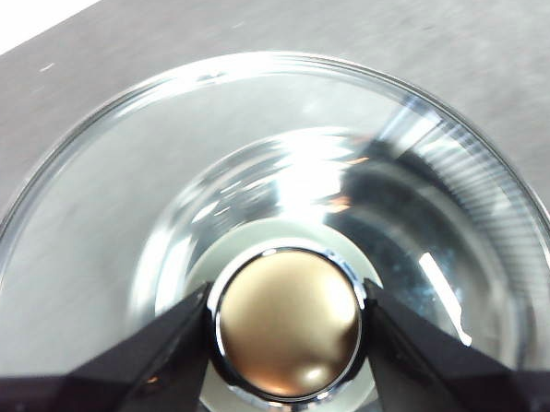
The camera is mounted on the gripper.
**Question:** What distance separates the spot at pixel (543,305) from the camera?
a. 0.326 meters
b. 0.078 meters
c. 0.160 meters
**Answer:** c

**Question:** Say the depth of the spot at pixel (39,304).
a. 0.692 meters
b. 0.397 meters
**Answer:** b

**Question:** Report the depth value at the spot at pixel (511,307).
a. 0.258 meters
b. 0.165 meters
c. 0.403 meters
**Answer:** b

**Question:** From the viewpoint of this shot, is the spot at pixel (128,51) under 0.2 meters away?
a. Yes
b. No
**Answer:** b

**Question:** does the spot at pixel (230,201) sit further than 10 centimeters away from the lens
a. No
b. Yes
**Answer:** b

